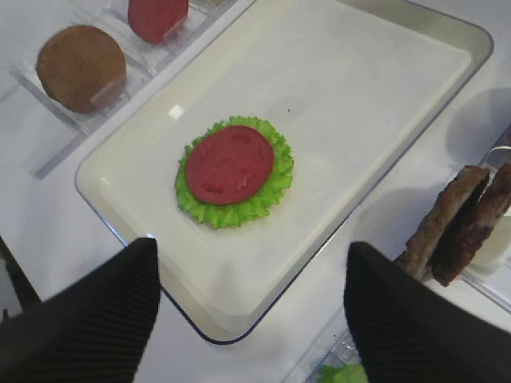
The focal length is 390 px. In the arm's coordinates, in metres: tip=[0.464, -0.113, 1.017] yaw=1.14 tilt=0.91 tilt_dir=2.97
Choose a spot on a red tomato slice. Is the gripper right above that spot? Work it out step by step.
Red tomato slice: at (229, 165)
Where the gripper would land: (341, 334)
Error right in the image: about -0.080 m
Error up in the image: about 0.141 m
Image right, in the arm's axes = (cos(yaw), sin(yaw)) = (cos(1.14), sin(1.14)) = (0.418, 0.909)
Image up, in the arm's axes = (-sin(yaw), cos(yaw)) = (-0.909, 0.418)
Move = error right * image right + error up * image up = -0.080 * (0.418, 0.909) + 0.141 * (-0.909, 0.418) = (-0.162, -0.014) m
Target = tip + move = (0.464, -0.113) + (-0.162, -0.014) = (0.302, -0.127) m
Distance to move = sqrt((-0.162)^2 + (-0.014)^2) = 0.163 m
Lined up (within 0.02 m)? 0.163 >= 0.02, so no
